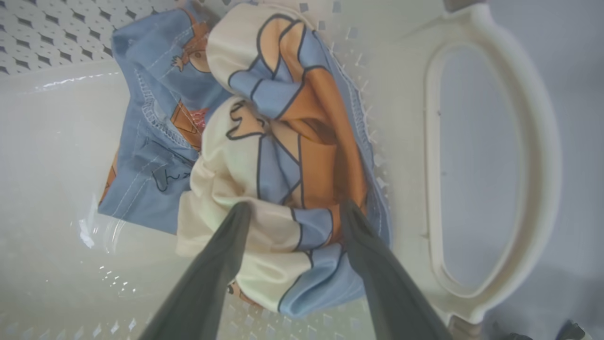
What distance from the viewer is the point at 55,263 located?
18.0cm

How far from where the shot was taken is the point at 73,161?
18.7 cm

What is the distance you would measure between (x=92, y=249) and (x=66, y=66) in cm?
15.3

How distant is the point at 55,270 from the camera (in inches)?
7.02

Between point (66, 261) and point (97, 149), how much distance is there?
0.099 meters

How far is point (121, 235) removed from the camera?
0.636 ft

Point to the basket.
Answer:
[491, 155]

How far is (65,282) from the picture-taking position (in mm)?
176

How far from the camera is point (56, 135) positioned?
18.1cm

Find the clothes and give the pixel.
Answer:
(283,141)

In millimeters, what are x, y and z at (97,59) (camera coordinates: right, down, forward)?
(-168, -99, 177)

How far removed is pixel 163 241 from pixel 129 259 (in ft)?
0.106

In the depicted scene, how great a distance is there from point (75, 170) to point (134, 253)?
3.44 inches

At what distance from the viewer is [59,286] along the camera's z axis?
0.172 m

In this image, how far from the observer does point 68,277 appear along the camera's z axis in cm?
17.8

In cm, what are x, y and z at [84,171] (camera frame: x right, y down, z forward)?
(-19.0, -0.9, 19.0)
